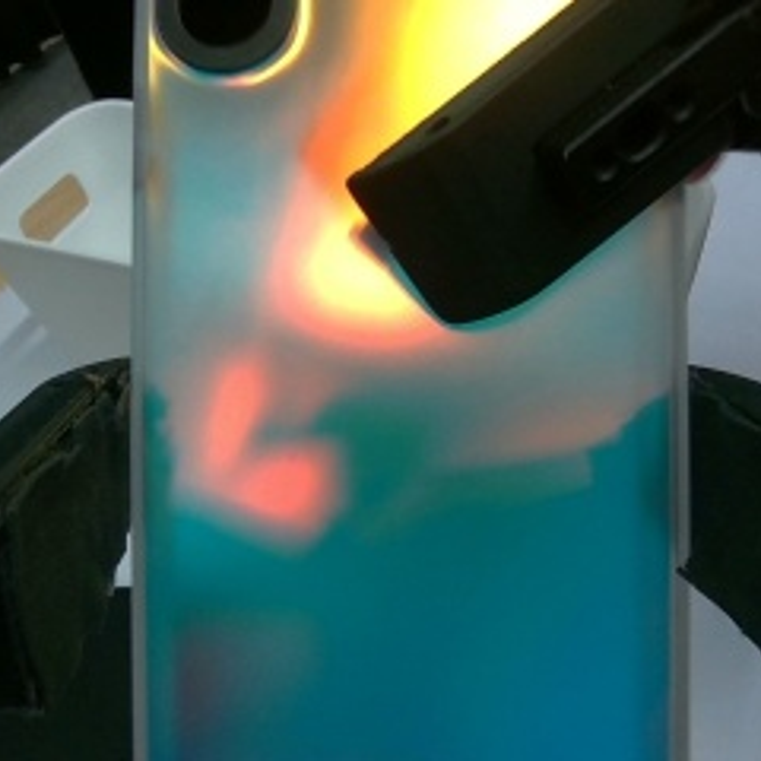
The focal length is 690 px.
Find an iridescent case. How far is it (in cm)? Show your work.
Position in the image: (407, 486)
Edges: (139, 378), (678, 382)
Size in pixels = sqrt((678 - 139)^2 + (382 - 378)^2) = 539 px
True size: about 6.4 cm
Distance = focal length * true size / size in pixels = 690 * 6.4 / 539 = 8.2 cm
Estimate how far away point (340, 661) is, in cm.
7.7
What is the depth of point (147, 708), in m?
0.078
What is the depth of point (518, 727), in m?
0.079
